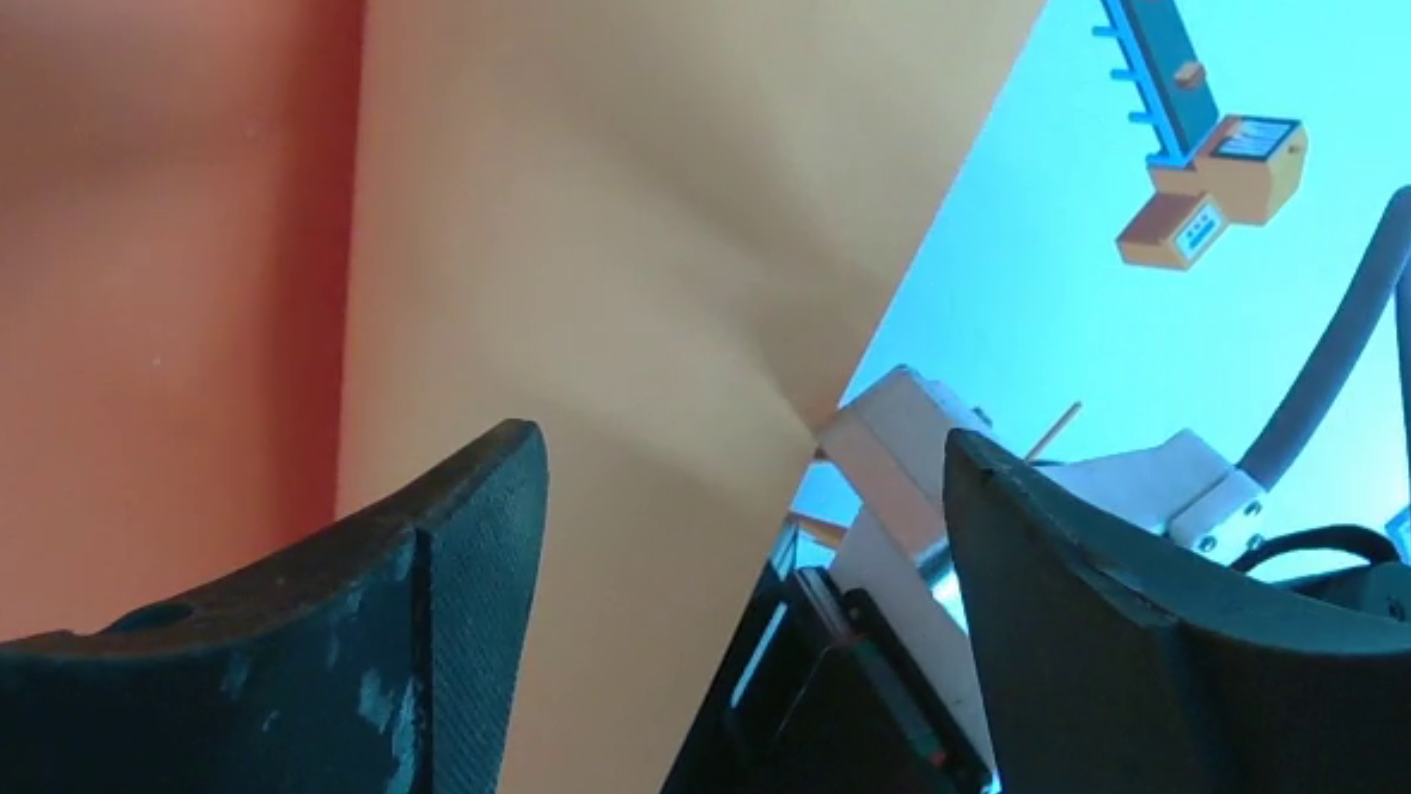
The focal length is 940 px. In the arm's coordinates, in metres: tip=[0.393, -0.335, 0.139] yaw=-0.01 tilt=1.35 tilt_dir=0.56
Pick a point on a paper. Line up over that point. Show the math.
Paper: pixel (649, 111)
Where the gripper would land: (143, 371)
Offset right in the picture ≈ 0.033 m
Offset up in the picture ≈ 0.048 m
Picture right, in the arm's axes = (cos(yaw), sin(yaw)) = (cos(-0.01), sin(-0.01)) = (1.000, -0.010)
Picture up, in the arm's axes = (-sin(yaw), cos(yaw)) = (0.010, 1.000)
Move = offset right * picture right + offset up * picture up = 0.033 * (1.000, -0.010) + 0.048 * (0.010, 1.000) = (0.033, 0.048) m
New position = tip + move = (0.393, -0.335) + (0.033, 0.048) = (0.426, -0.287) m
Distance to move = sqrt(0.033^2 + 0.048^2) = 0.058 m
Lined up to begin with (within 0.02 m)? 0.058 >= 0.02, so no
